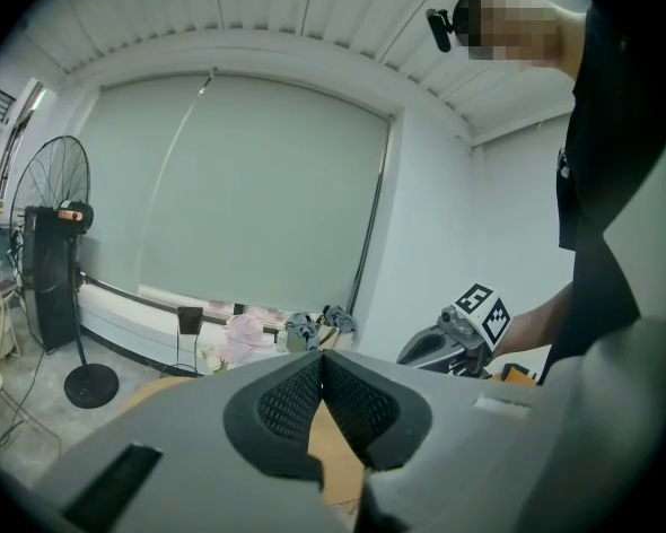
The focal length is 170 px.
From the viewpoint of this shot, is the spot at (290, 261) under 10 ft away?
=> Yes
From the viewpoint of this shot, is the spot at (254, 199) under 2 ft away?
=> No
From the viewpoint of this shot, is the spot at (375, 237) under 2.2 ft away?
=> No
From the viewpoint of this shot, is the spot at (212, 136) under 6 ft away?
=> Yes
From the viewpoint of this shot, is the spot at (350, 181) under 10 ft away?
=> Yes
